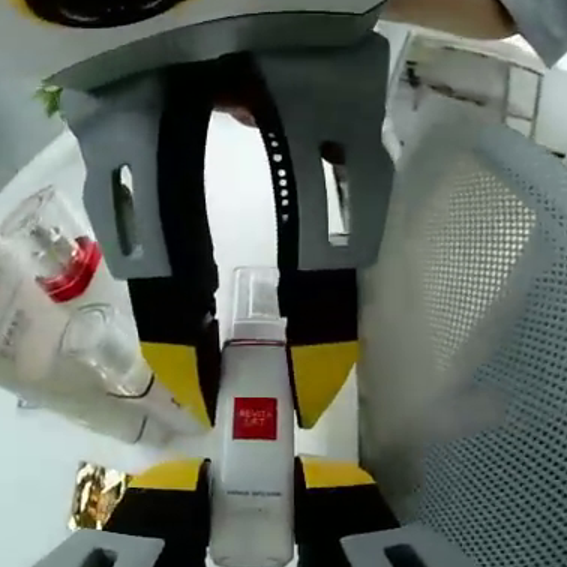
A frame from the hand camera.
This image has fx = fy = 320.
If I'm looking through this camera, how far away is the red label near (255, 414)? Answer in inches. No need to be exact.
4
